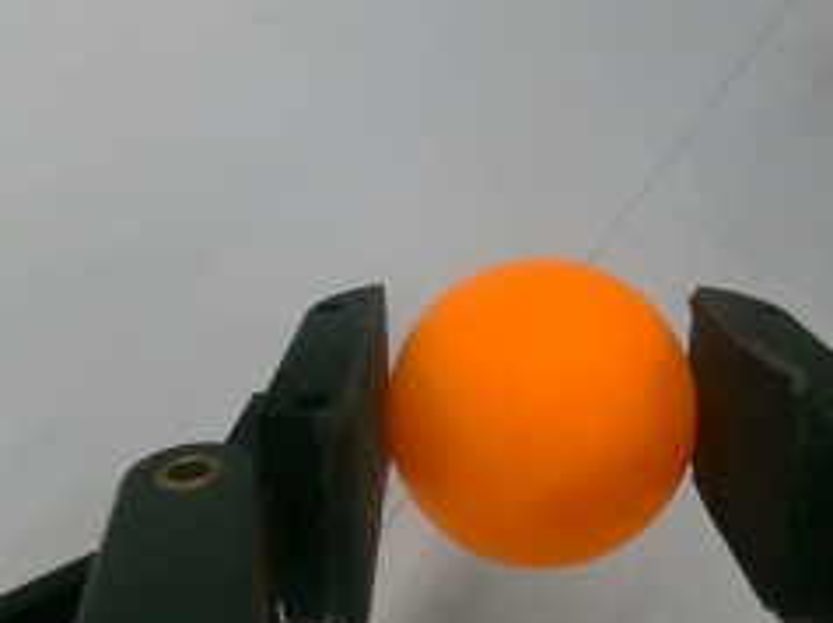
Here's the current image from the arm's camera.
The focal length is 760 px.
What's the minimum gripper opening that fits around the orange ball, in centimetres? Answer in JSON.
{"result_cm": 3.9}
